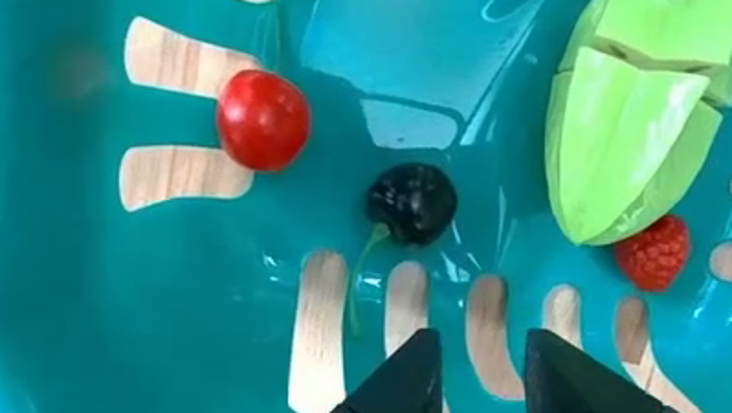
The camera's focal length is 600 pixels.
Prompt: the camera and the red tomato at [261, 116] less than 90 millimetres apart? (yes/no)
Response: No.

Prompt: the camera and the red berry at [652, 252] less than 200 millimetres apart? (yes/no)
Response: Yes.

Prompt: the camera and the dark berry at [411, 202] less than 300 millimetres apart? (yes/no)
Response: Yes.

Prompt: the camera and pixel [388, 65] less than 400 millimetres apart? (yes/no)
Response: Yes.

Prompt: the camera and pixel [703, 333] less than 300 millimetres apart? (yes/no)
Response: Yes.

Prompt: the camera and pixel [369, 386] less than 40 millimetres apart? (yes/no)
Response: No.

